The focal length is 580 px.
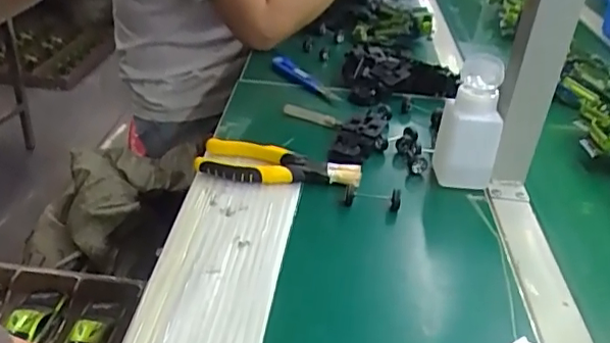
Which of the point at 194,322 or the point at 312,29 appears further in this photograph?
the point at 312,29

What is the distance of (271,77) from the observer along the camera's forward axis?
85.6 centimetres

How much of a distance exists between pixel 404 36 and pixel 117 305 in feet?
2.034

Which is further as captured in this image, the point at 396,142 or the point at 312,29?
the point at 312,29

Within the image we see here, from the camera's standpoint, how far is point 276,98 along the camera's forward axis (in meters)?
0.778

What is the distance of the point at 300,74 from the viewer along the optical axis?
2.715 feet

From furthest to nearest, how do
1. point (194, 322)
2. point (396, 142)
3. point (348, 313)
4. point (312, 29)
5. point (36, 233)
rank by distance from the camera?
point (312, 29) > point (36, 233) > point (396, 142) > point (348, 313) > point (194, 322)

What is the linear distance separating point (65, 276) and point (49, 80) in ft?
7.124

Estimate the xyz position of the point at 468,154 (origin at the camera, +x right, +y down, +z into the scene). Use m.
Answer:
(0.166, -0.017, 0.591)

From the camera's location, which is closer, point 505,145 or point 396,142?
point 505,145

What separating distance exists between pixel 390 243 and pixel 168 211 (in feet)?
1.552

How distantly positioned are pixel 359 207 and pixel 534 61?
0.212 m

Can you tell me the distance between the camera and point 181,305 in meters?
0.442

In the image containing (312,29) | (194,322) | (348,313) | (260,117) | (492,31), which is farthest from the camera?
(492,31)

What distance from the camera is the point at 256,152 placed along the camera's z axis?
622 mm

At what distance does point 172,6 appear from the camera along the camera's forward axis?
3.294 feet

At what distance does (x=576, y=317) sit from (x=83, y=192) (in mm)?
678

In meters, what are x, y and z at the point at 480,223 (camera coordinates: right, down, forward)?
(0.170, 0.050, 0.564)

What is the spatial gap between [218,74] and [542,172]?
22.68 inches

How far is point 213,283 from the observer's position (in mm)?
452

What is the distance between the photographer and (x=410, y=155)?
0.644 metres

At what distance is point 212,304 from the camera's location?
0.437m

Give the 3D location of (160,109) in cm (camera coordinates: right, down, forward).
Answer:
(-26.2, -11.2, 106.0)
